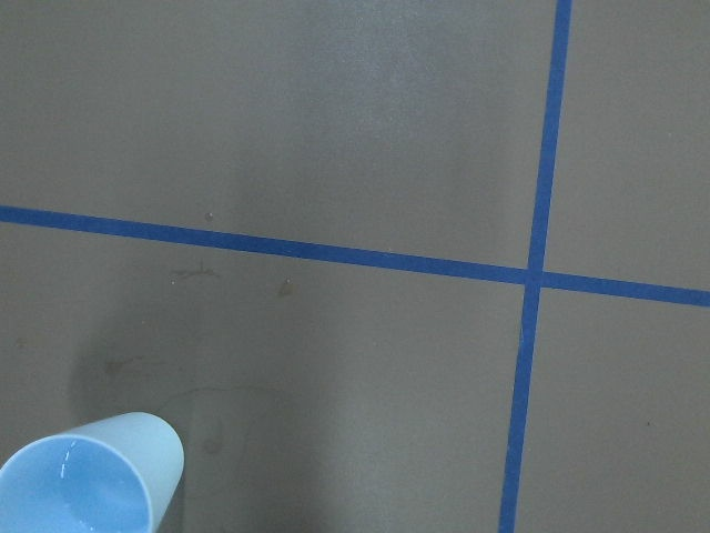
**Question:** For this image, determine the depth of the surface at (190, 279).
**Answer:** 31.9 cm

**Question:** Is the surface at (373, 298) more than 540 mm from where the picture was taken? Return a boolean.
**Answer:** false

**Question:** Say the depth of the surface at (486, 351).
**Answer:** 32.3 cm

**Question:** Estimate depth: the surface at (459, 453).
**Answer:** 32.1 cm

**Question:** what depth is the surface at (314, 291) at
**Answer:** 32.1 cm

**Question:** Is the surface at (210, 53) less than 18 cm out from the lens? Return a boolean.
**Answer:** false

